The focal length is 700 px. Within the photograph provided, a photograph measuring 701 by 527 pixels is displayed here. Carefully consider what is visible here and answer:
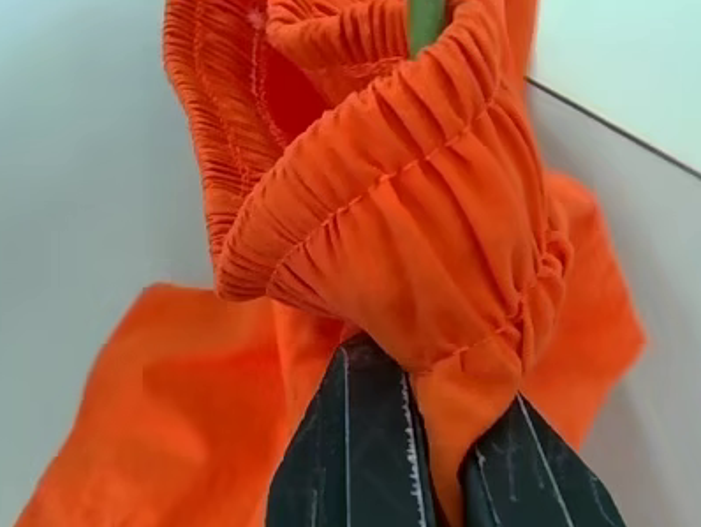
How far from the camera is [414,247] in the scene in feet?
0.210

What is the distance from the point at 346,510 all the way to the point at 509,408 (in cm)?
1.9

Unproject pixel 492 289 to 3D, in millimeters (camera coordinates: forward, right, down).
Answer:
(66, 13, 3)

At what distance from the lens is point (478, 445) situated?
63 mm

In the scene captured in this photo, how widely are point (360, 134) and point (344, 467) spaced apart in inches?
1.17

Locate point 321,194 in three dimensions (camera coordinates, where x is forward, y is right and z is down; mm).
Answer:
(66, -3, -6)

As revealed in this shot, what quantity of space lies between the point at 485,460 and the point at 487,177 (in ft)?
0.085

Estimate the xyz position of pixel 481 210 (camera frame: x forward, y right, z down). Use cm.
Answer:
(6.4, 1.2, -0.5)

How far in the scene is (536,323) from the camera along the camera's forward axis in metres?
0.070

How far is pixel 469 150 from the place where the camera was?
6.4 centimetres

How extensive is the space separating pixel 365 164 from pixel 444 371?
0.021 meters

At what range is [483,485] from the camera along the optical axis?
0.061 metres

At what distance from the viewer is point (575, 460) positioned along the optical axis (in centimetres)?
6.4

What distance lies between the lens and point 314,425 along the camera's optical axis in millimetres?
65

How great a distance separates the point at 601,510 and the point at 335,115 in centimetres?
4.3

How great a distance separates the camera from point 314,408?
6.6 centimetres

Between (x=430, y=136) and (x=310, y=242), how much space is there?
0.015 m

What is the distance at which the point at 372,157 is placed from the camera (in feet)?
0.210
